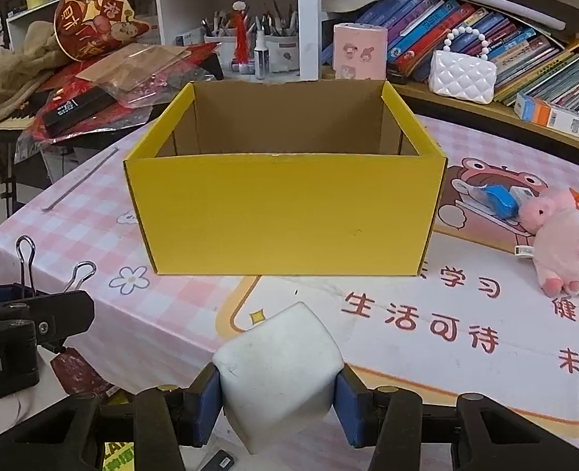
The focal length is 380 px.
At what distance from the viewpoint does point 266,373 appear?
12.6 centimetres

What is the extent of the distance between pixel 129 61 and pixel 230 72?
239 mm

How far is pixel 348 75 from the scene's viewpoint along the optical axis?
584mm

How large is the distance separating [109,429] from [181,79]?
0.711 metres

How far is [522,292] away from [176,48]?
81.2 cm

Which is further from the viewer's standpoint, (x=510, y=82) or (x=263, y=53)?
(x=263, y=53)

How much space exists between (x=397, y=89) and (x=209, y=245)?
54.2 cm

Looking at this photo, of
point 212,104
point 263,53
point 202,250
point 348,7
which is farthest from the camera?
point 263,53

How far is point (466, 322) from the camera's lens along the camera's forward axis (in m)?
0.293

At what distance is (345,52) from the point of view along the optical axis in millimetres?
564

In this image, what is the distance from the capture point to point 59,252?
0.365 metres

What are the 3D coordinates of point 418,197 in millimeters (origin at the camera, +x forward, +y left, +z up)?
(283, -98, 30)

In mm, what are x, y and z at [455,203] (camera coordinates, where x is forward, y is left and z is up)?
(432, -197, 41)

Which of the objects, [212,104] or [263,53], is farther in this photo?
[263,53]

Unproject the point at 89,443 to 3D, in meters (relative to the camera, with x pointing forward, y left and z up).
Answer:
(0.062, 0.040, -0.041)

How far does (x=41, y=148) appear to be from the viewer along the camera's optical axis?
629 mm

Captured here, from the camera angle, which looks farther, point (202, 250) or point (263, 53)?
point (263, 53)

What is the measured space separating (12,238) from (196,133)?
0.266 m

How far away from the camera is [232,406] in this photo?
4.71 inches

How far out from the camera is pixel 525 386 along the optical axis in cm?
24.0

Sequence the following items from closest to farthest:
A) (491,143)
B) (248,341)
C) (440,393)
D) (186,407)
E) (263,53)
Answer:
(186,407) → (248,341) → (440,393) → (491,143) → (263,53)

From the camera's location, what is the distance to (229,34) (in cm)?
87.5

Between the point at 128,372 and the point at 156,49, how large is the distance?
0.719 meters
